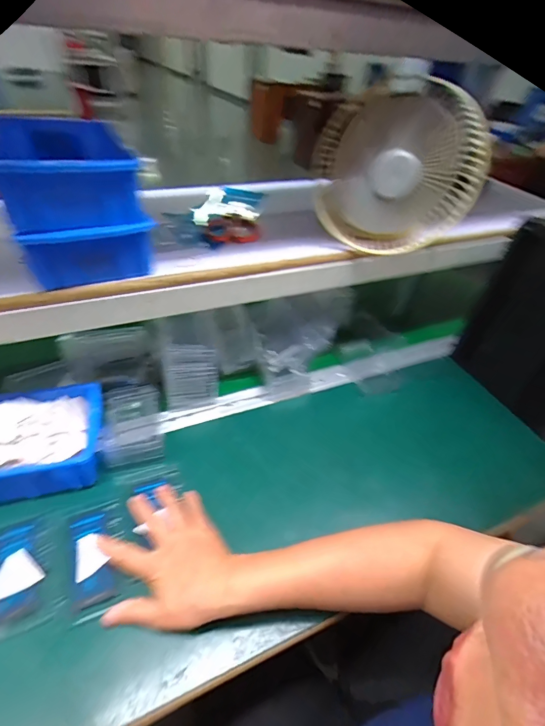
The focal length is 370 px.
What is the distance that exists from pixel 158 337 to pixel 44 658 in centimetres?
38.3

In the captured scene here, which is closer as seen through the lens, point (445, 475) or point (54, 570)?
point (54, 570)

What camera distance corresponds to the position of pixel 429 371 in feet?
2.243

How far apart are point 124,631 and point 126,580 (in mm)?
45

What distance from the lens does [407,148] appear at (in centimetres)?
44.6

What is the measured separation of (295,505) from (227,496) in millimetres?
90

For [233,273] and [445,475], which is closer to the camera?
[233,273]

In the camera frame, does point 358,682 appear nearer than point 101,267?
No

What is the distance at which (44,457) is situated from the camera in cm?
44.6

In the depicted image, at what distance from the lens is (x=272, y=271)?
1.666 feet

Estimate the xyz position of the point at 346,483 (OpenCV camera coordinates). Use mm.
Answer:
(105, 171, 526)

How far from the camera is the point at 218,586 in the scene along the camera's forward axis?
0.367 metres

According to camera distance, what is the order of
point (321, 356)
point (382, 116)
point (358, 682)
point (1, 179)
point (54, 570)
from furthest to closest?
1. point (321, 356)
2. point (358, 682)
3. point (382, 116)
4. point (54, 570)
5. point (1, 179)

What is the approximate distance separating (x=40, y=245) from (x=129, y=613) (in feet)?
1.214

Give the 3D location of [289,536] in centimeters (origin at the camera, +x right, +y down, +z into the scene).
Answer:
(2.1, 21.6, 46.2)

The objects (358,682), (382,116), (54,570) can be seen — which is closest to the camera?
(54,570)

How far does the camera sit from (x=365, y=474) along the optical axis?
54.2 cm

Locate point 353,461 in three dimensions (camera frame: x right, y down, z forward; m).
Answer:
(0.121, 0.147, 0.553)

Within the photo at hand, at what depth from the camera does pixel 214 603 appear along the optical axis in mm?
357

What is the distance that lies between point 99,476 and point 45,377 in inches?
8.63

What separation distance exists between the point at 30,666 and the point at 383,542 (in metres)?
0.355

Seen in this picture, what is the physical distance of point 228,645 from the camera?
14.49 inches

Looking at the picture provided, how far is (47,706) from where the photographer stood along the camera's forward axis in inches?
13.19
